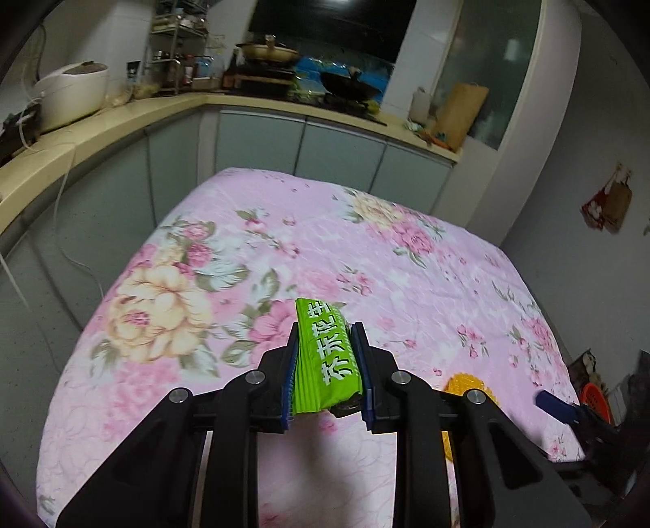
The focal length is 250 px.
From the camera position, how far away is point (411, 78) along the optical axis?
117.4cm

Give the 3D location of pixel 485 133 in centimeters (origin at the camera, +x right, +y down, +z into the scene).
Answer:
(72.8, -61.8, 84.1)

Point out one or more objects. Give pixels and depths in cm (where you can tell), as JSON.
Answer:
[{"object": "green snack wrapper", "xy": [325, 358], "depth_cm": 8.4}, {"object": "pink floral tablecloth", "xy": [284, 252], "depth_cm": 28.4}, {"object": "rice cooker", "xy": [69, 93]}]

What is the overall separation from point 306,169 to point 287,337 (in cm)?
96.8

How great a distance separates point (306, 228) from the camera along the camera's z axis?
0.33 meters

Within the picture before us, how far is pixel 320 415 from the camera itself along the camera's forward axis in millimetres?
165

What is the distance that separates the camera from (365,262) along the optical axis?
31.5 centimetres

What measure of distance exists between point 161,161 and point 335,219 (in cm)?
61.4

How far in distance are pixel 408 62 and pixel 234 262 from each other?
165.6 centimetres

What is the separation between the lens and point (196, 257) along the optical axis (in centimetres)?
24.1

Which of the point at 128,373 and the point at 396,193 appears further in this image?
the point at 396,193

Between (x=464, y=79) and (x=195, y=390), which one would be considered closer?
(x=195, y=390)

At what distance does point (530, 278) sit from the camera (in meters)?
1.74

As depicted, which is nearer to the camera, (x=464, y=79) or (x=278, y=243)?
(x=278, y=243)

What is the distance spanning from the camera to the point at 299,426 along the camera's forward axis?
0.15 m

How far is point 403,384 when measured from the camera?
0.226 ft

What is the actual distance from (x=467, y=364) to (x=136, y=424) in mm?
314

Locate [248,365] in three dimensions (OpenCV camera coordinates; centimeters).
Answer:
(-6.1, 7.5, 18.1)
